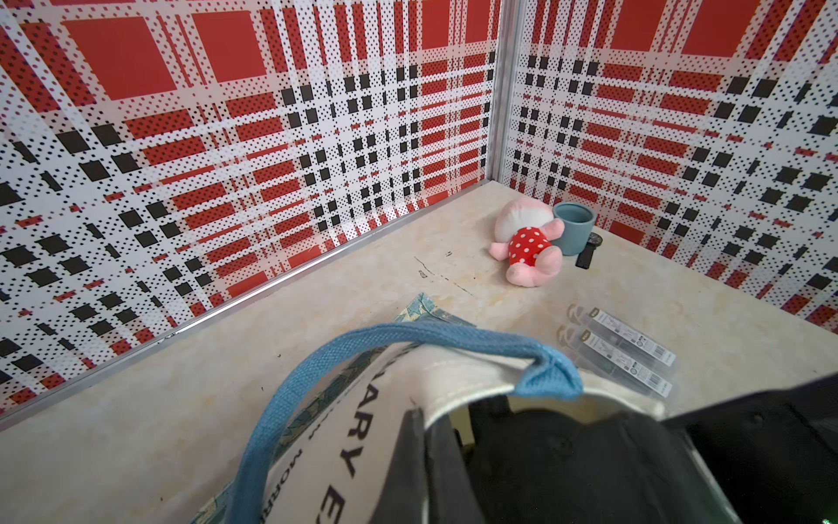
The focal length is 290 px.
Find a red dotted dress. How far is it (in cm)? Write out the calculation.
Location: (528, 243)
Edges: (512, 263), (540, 230)
Apparent span = sqrt((540 - 512)**2 + (263 - 230)**2) = 43 px
True span ~ 7.2 cm
Distance = focal length * true span / apparent span = 290 * 7.2 / 43 = 48.6 cm
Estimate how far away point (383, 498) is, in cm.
6.5
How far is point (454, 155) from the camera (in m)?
0.764
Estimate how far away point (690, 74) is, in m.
0.479
